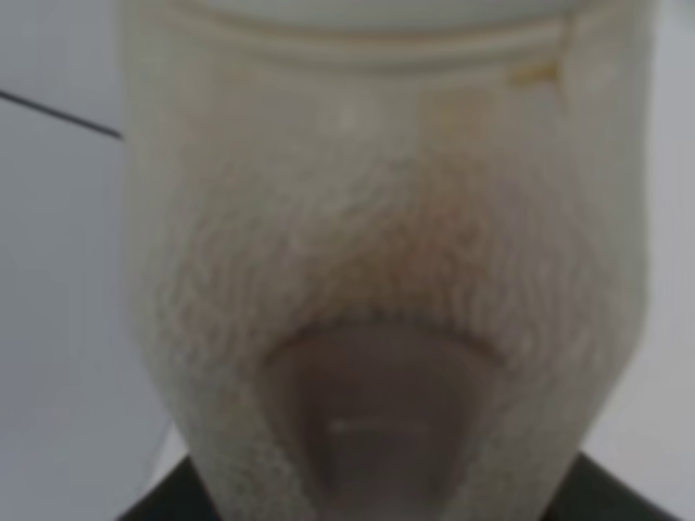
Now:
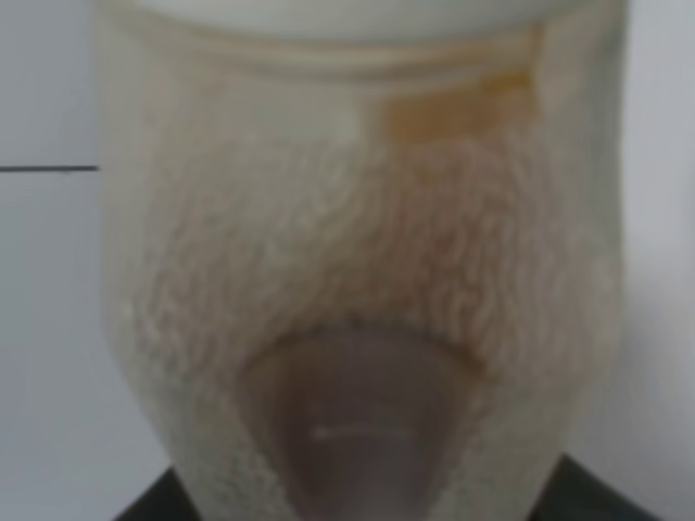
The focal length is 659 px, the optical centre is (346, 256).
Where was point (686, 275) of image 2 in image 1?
out of view
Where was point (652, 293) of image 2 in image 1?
out of view
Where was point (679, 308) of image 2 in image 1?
out of view
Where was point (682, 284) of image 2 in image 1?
out of view
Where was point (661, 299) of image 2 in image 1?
out of view
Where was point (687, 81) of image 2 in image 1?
out of view
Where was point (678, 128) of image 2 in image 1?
out of view
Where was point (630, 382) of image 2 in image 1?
out of view
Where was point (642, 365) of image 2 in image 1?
out of view
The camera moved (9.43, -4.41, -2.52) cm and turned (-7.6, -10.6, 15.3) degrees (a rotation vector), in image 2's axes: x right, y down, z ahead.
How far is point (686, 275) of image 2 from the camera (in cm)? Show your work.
Same point in image 1: out of view, so can't triangulate
Depth ≈ 17.3 cm
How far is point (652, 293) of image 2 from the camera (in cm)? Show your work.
Same point in image 1: out of view, so can't triangulate
Depth ≈ 18.3 cm
